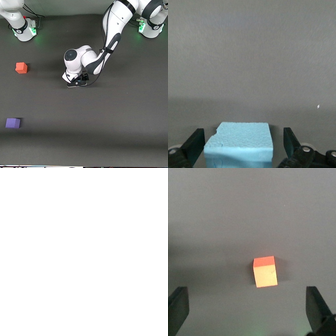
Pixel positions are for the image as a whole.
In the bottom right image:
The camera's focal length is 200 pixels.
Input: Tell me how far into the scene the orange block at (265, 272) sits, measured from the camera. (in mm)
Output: 556 mm.
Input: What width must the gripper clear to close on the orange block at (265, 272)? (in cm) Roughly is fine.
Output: About 6 cm.
